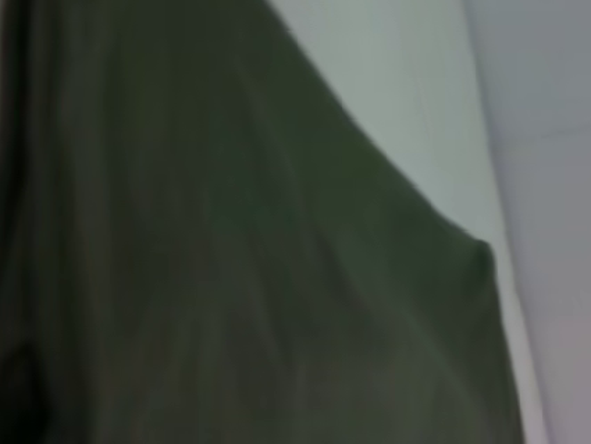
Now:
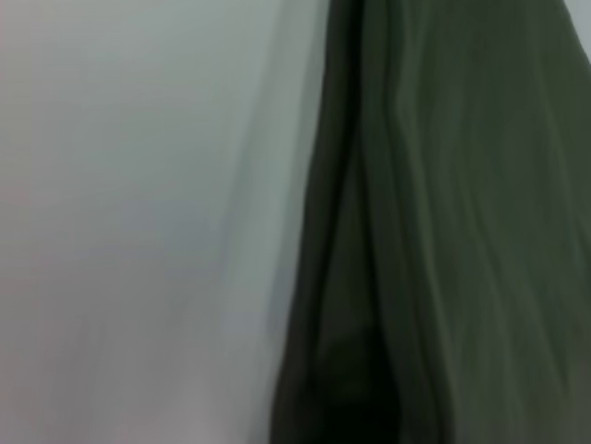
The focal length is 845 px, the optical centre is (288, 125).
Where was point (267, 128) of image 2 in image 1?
out of view
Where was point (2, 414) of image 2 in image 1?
out of view
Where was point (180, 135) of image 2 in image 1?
out of view
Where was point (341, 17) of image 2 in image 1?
[13, 27]
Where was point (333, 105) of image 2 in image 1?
[6, 116]
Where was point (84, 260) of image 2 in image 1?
out of view
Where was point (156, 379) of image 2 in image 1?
out of view
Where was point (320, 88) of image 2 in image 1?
out of view
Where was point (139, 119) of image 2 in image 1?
out of view
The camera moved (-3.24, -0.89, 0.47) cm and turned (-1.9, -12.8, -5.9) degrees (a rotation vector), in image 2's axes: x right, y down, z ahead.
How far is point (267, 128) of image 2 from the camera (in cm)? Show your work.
In image 1: out of view, so can't triangulate
Depth by eye: about 19.7 cm
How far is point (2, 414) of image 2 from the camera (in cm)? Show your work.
In image 1: out of view, so can't triangulate
Depth by eye: about 12.7 cm
